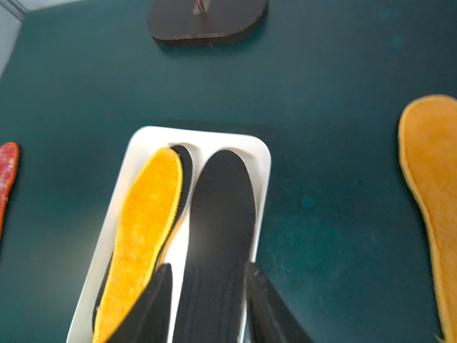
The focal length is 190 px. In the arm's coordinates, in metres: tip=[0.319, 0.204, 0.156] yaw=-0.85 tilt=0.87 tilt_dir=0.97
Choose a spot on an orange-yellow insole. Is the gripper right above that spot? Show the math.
Orange-yellow insole: at (149, 206)
Spot straight below the gripper: (238, 263)
Error right in the picture: about -0.109 m
Error up in the picture: about 0.060 m
Picture right, in the arm's axes = (cos(yaw), sin(yaw)) = (cos(-0.85), sin(-0.85)) = (0.660, -0.751)
Picture up, in the arm's axes = (-sin(yaw), cos(yaw)) = (0.751, 0.660)
Move = error right * picture right + error up * picture up = -0.109 * (0.660, -0.751) + 0.060 * (0.751, 0.660) = (-0.027, 0.121) m
Goal = tip + move = (0.319, 0.204) + (-0.027, 0.121) = (0.292, 0.325) m
Length of the move = sqrt((-0.027)^2 + 0.121^2) = 0.124 m
Lined up (within 0.02 m)? 0.124 >= 0.02, so no
